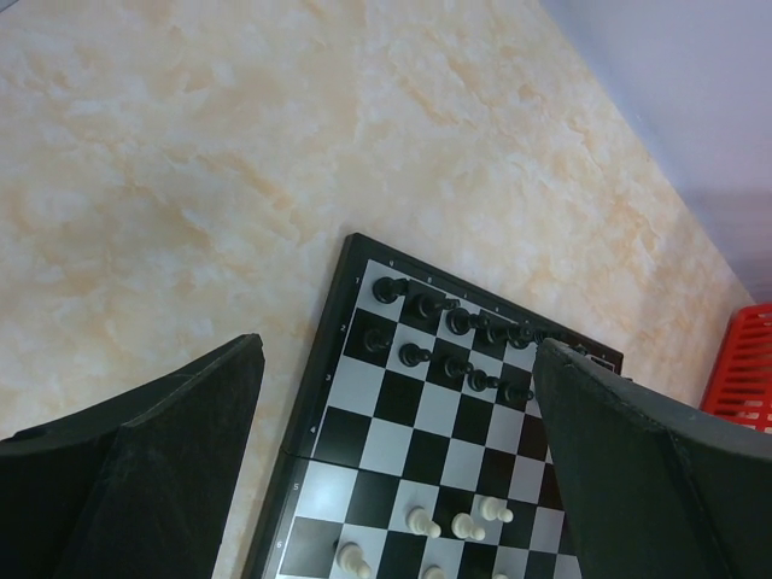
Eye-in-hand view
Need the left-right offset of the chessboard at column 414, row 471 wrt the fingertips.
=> 1.3 centimetres to the right
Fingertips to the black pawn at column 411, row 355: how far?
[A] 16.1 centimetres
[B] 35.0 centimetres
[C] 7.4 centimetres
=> [A] 16.1 centimetres
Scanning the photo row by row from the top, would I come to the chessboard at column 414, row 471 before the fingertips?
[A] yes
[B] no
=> [B] no
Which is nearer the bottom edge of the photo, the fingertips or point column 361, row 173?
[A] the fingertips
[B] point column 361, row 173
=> [A] the fingertips
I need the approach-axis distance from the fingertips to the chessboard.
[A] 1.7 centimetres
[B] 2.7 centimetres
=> [B] 2.7 centimetres
